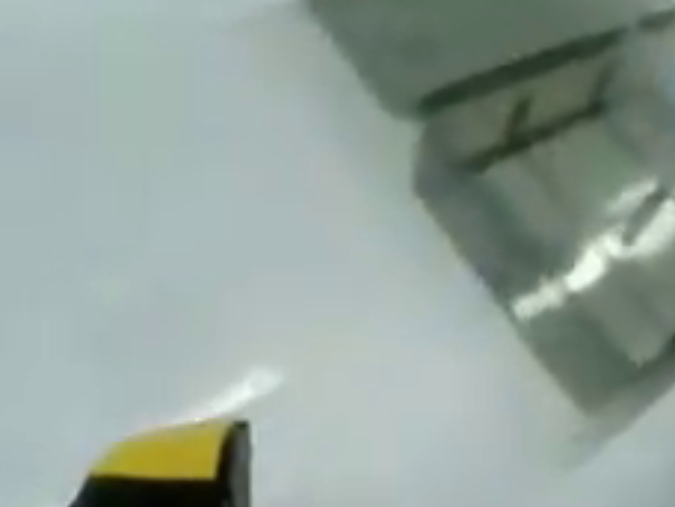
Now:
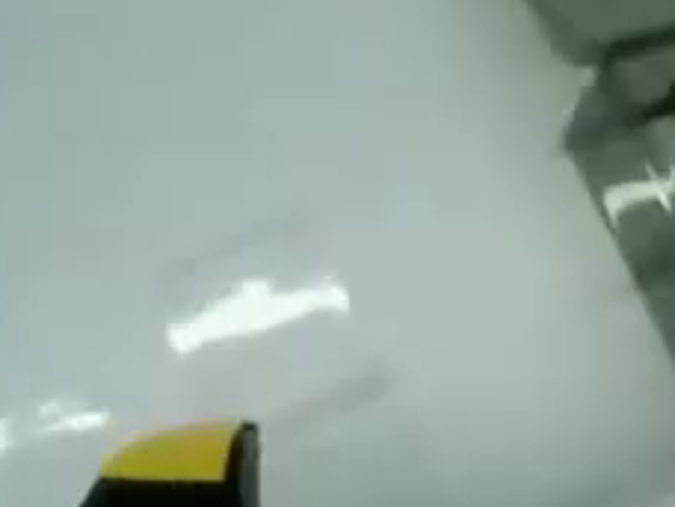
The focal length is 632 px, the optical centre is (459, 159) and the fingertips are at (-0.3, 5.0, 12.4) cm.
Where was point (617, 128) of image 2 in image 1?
[460, 174]
